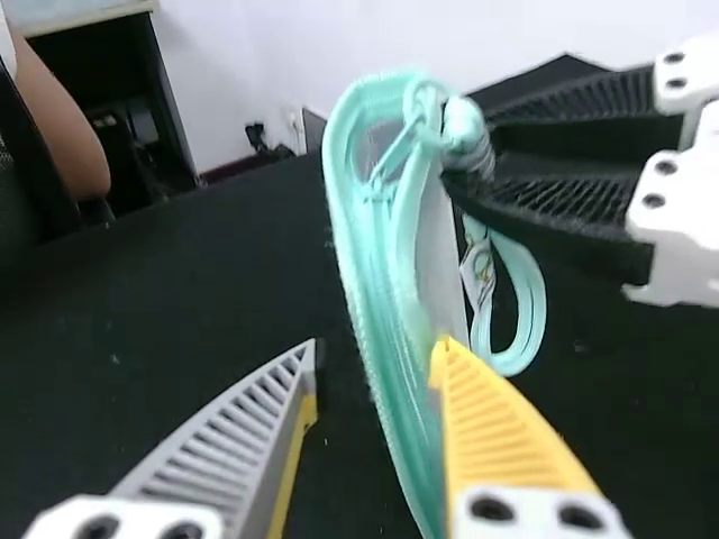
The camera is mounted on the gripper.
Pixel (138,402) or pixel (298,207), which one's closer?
pixel (138,402)

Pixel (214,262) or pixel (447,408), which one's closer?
pixel (447,408)

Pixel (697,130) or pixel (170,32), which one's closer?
pixel (697,130)

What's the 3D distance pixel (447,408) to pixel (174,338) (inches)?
12.2 inches

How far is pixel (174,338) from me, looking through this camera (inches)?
14.7 inches

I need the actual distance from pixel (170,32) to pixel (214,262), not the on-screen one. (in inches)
62.9 inches

